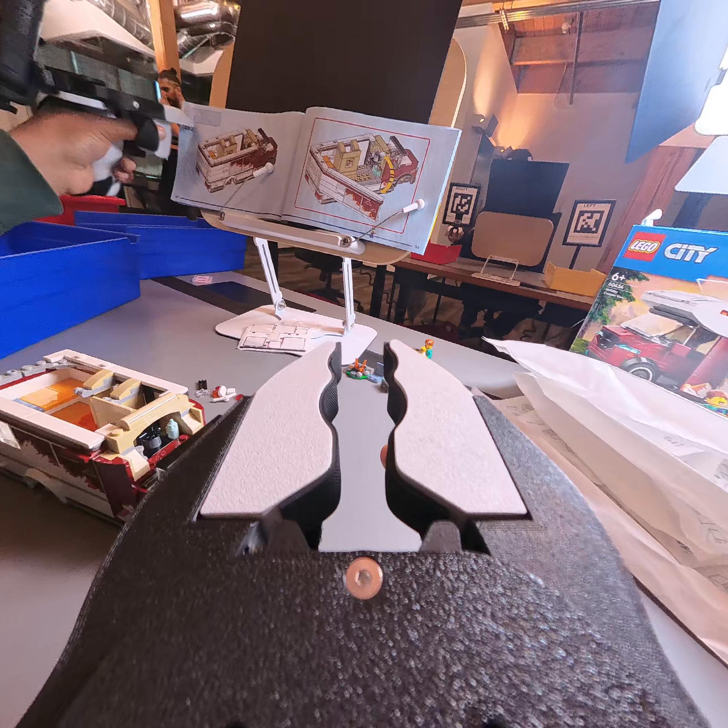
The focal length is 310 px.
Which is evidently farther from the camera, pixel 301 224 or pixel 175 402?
pixel 301 224

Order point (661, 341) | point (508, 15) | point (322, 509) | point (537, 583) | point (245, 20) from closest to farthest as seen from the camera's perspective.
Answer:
point (537, 583) < point (322, 509) < point (661, 341) < point (245, 20) < point (508, 15)

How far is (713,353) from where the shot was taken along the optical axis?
0.317 meters

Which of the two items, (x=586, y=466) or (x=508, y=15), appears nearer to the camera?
(x=586, y=466)

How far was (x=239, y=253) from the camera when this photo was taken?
791 mm

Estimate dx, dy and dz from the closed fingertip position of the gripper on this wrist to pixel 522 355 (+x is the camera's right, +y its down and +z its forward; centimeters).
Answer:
(16.3, 0.0, 17.0)

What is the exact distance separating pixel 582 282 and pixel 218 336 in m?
1.610

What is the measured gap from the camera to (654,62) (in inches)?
12.15

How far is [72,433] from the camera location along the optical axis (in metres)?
0.164

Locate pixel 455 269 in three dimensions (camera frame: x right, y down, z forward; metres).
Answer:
(0.486, -0.502, 1.629)

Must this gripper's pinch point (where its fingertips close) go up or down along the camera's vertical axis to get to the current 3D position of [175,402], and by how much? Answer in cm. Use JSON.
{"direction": "down", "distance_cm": 3.3}

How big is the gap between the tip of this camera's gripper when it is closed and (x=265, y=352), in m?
0.309

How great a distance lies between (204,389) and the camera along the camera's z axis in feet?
1.070

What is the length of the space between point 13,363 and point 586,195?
471.7cm

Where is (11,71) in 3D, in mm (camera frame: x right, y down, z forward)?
(-313, -260, 272)

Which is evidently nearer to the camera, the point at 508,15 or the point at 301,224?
the point at 301,224

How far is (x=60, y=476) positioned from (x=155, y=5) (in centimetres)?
520.6

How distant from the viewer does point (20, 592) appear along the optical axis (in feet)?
0.508

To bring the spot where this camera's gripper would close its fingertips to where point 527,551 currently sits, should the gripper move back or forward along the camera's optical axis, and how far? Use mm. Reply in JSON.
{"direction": "back", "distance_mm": 88}

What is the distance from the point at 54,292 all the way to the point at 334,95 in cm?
40.8

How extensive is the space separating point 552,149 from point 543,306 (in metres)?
4.564

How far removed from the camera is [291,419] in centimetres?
8.6

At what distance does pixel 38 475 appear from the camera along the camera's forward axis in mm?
188

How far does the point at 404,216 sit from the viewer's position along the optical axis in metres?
0.338

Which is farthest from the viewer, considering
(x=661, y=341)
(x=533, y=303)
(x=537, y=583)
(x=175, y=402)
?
(x=533, y=303)

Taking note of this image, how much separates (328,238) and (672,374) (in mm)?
422

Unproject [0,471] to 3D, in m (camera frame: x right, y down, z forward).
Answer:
(-0.245, 0.072, 0.206)
